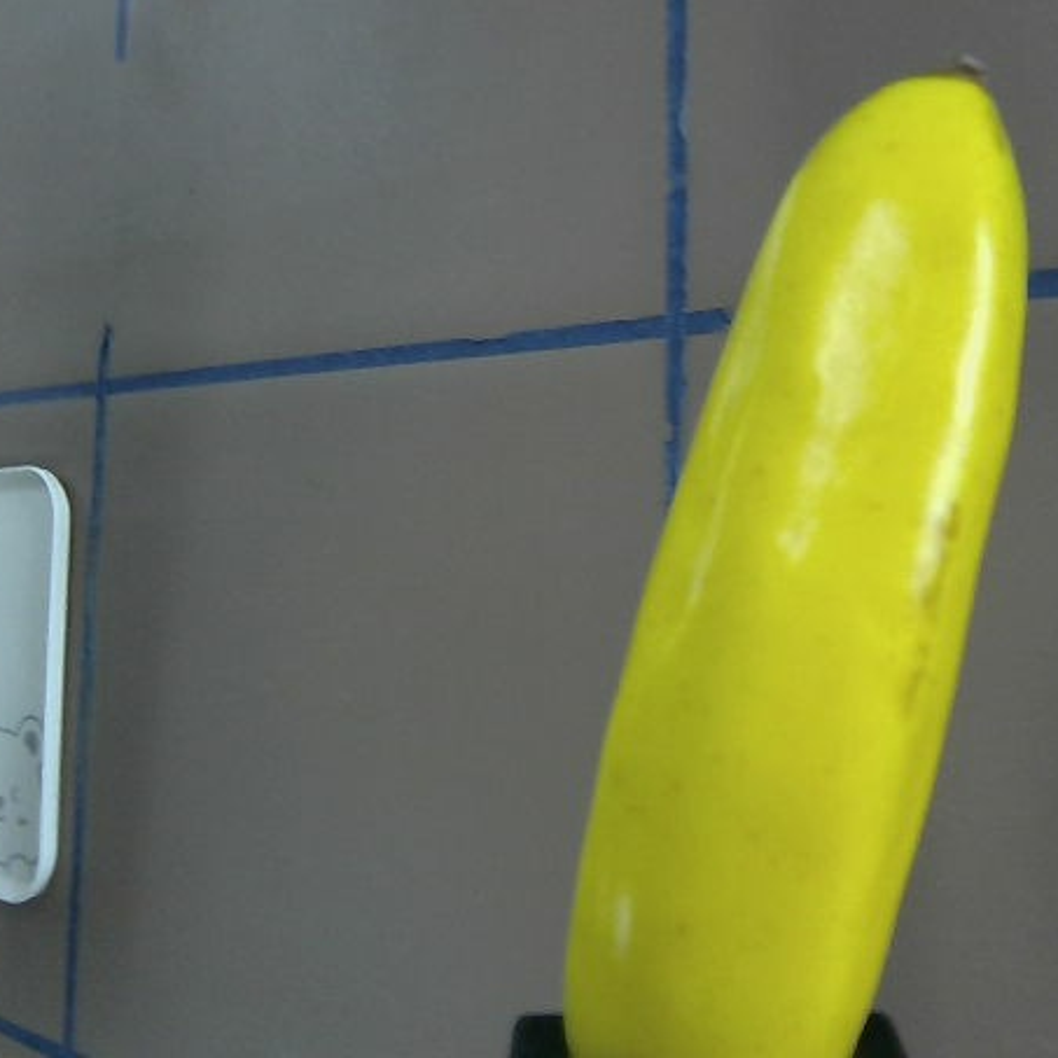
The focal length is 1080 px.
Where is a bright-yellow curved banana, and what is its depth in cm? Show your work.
Pixel: (778, 720)
Opposite edges: (661, 539), (970, 610)
Span in pixels = √((970 - 661)² + (610 - 539)²) = 317 px
Real span ≈ 3.6 cm
Distance = focal length × real span / span in pixels = 1080 × 3.6 / 317 = 12.3 cm
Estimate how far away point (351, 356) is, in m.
0.549
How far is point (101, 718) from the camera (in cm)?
63.9
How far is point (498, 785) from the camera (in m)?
0.481
